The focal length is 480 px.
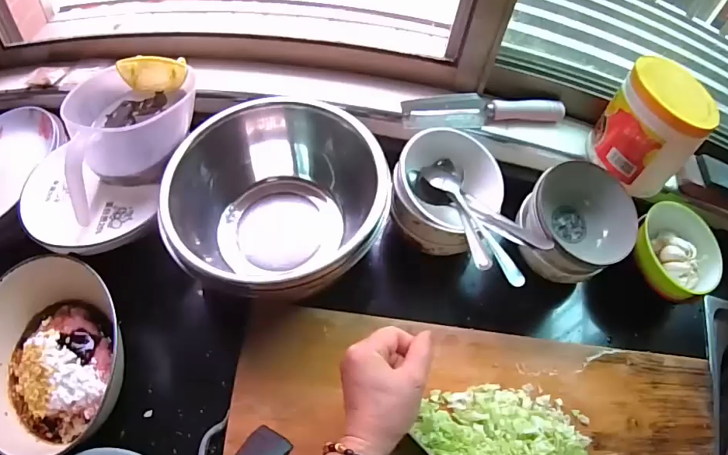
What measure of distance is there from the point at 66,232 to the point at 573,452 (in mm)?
561

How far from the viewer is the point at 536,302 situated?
58.1 cm

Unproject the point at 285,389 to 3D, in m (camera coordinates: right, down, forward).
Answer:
(-0.075, 0.149, 0.425)

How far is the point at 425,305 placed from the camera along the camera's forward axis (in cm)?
58.5

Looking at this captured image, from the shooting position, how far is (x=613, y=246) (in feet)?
1.450

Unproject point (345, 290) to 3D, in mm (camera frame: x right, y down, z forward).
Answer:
(-23, 78, 587)

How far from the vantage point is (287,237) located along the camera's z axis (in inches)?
21.71

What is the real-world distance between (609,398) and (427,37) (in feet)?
1.748

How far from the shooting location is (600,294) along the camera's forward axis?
537 mm

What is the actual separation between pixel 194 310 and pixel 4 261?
0.246 metres

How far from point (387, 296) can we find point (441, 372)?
0.161 meters

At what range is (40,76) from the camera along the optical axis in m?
0.543

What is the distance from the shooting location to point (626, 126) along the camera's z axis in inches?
17.45

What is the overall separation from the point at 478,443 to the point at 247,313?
25.8 centimetres

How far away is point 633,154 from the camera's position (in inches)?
17.61

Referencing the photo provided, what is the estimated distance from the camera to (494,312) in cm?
58.4

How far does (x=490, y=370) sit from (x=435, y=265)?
6.81 inches

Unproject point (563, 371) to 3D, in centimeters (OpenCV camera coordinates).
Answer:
(20.8, 14.6, 44.9)
